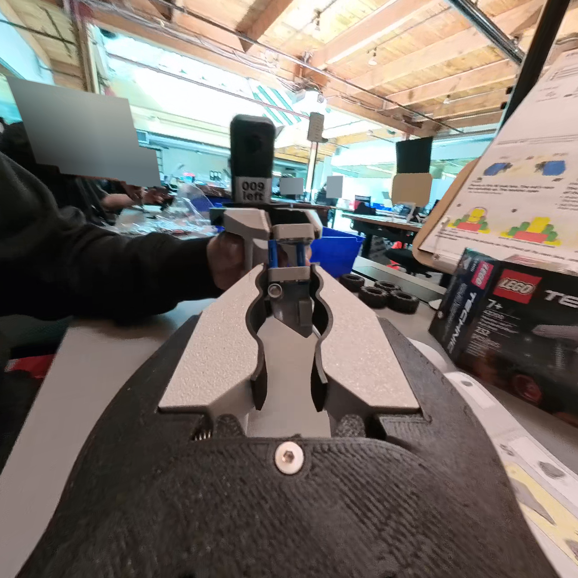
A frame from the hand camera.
(1) Relative to the lego box at (x=516, y=319), how far back does pixel (x=529, y=22) sit? Reply in plain English.
Solution: 2850 millimetres, approximately.
(2) Is it more than 180 millimetres from the camera to the stand at (x=516, y=187)?
Solution: Yes.
(3) Which is farther from the spot the photo was taken from, pixel (x=324, y=513) or pixel (x=560, y=280)? Reply in plain English.
Solution: pixel (x=560, y=280)
